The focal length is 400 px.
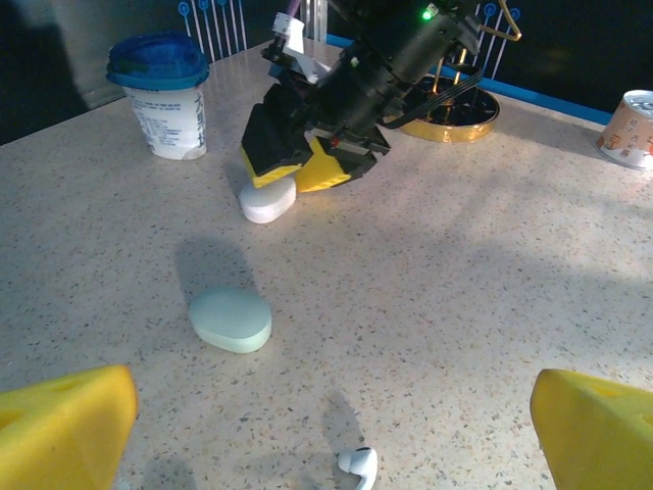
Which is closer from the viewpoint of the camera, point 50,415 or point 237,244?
point 50,415

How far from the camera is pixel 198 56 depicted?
15.42 inches

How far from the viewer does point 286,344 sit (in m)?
0.288

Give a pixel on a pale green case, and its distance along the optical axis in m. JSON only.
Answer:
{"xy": [231, 319], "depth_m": 0.271}

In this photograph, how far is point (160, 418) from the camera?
248mm

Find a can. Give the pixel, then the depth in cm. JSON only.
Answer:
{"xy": [630, 127], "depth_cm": 44.7}

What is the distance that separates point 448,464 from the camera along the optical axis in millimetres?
234

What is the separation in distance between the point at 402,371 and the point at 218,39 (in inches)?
23.61

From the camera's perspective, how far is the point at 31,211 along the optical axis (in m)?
0.379

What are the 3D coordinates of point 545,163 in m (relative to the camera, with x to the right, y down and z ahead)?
(0.259, -0.095, 0.466)

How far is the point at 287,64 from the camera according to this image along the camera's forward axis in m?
0.347

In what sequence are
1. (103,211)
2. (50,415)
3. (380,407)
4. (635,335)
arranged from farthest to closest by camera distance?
1. (103,211)
2. (635,335)
3. (380,407)
4. (50,415)

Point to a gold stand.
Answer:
[449,107]

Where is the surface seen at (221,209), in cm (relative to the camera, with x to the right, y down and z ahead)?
(-10.3, -3.4, 39.1)

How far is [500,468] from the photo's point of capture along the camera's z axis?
234 millimetres

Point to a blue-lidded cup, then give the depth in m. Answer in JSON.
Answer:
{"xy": [161, 94], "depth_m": 0.381}

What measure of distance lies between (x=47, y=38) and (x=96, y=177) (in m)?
0.184

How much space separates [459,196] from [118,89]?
1.557 ft

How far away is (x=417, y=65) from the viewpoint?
0.278 m

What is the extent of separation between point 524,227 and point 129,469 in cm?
37.6

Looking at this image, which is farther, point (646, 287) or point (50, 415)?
point (646, 287)
